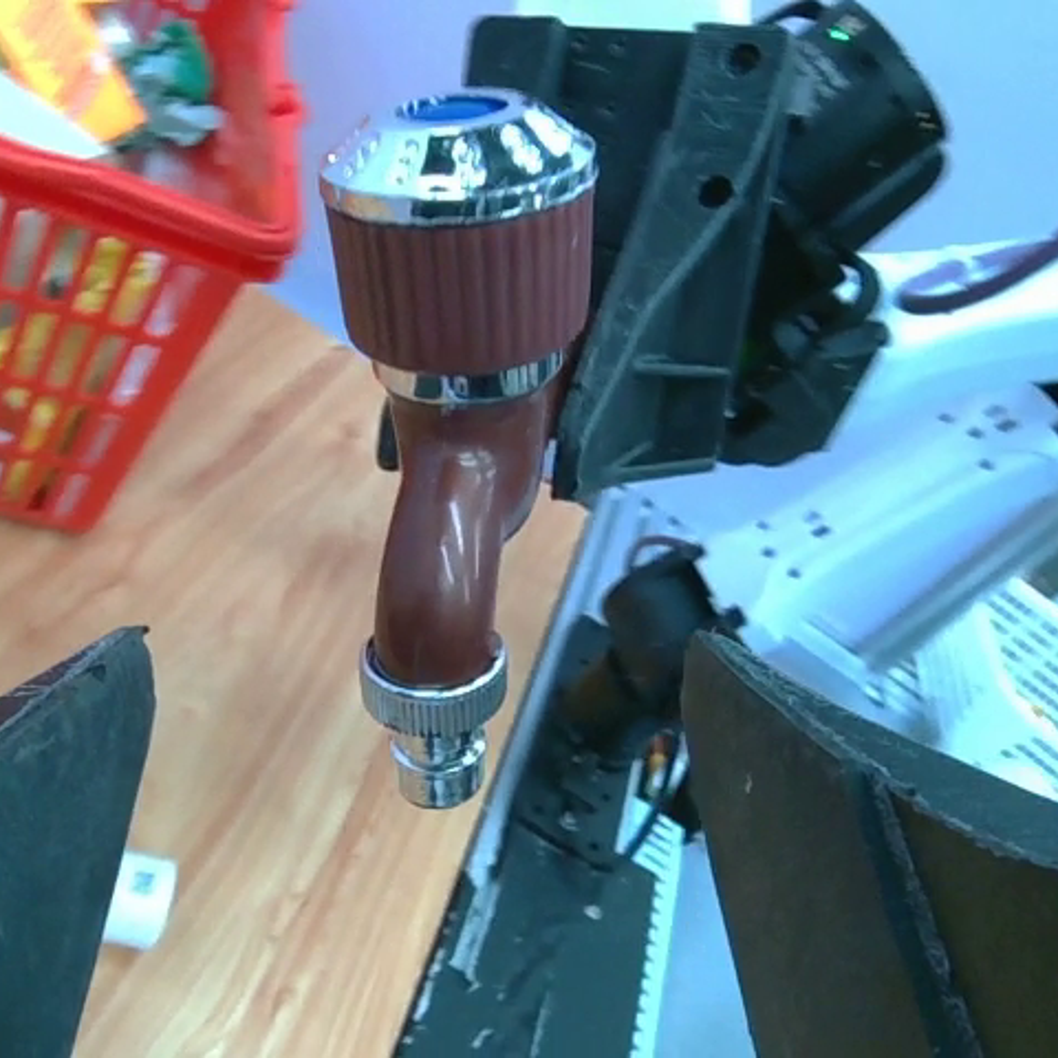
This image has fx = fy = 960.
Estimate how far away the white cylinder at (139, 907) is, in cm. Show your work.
True span ≈ 3.7 cm
Opposite edges: (130, 946), (153, 856)
Span in the image = √((153 - 130)² + (946 - 856)²) = 93 px
Depth = focal length · true span / span in the image = 960 · 3.7 / 93 = 38.2 cm
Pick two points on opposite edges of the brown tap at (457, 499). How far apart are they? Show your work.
True span ≈ 10.8 cm
Opposite edges: (457, 93), (457, 803)
Span in the image = 803 - 93 = 710 px
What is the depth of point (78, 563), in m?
0.534
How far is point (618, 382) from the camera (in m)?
0.183
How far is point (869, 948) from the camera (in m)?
0.088
